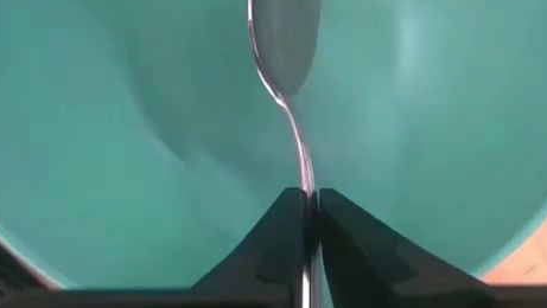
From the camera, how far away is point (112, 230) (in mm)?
132

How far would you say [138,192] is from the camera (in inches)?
5.58

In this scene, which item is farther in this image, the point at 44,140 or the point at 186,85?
the point at 186,85

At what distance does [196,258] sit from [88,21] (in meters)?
0.092

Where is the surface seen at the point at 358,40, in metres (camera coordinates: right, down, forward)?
(0.033, -0.044, 0.149)

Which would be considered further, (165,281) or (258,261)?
(165,281)

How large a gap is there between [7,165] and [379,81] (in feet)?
0.438

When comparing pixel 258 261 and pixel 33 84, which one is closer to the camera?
pixel 258 261

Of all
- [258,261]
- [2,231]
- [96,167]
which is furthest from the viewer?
[96,167]

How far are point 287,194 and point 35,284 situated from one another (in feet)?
0.524

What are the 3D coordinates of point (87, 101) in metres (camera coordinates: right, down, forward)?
(-0.066, -0.019, 0.136)

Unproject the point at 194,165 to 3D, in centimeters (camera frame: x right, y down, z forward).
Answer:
(-3.2, 0.5, 15.5)

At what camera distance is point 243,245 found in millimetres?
71

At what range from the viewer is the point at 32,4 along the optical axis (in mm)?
122

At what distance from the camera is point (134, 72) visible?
0.470 ft

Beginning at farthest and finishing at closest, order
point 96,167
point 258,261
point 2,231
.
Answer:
1. point 96,167
2. point 2,231
3. point 258,261

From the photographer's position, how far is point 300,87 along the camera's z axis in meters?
0.155

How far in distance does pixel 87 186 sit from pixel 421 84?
12.8cm

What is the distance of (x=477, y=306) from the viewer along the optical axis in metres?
0.039

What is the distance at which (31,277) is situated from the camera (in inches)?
7.40

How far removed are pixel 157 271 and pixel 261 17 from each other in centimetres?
10.0

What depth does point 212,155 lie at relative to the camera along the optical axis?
0.517 ft

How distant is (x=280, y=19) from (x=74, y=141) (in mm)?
87
